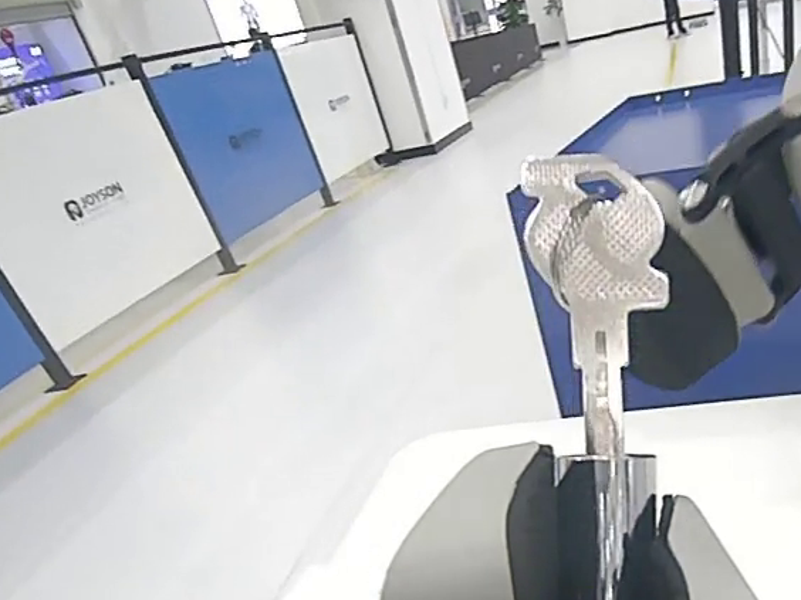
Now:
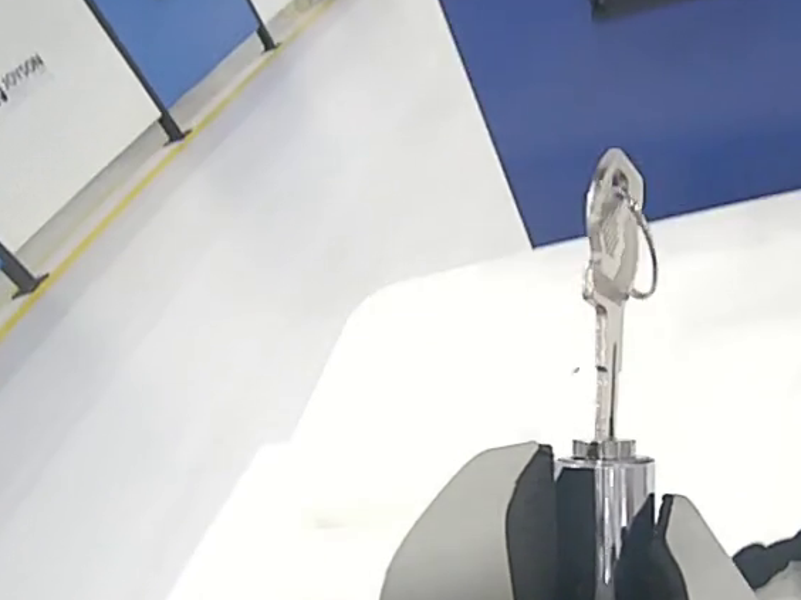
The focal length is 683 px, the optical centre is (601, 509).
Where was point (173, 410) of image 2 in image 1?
[185, 516]
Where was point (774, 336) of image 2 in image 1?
[772, 517]
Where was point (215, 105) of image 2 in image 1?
[271, 246]
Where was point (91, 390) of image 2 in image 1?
[107, 488]
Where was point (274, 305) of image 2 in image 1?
[299, 430]
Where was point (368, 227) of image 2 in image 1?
[398, 370]
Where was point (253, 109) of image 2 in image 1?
[306, 254]
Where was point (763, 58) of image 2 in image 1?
hidden
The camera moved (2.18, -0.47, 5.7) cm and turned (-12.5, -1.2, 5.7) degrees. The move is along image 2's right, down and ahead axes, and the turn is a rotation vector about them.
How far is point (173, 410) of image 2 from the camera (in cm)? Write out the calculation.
Same point in image 1: (185, 516)
Lens distortion: too large to triangulate
Depth ≈ 181.4 cm
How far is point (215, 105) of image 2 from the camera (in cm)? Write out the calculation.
Same point in image 1: (271, 246)
Lens distortion: too large to triangulate
Depth ≈ 389.1 cm
